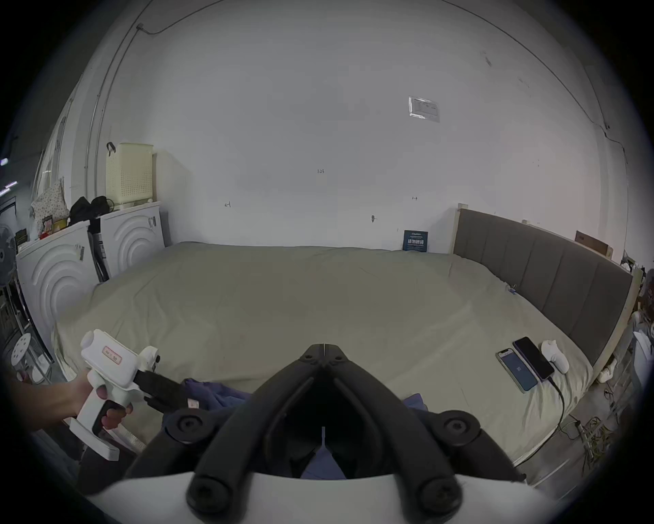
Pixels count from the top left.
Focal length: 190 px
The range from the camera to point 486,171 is thirty-nine inches.
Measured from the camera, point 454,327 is eighteen inches away.
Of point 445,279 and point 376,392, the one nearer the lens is point 376,392.
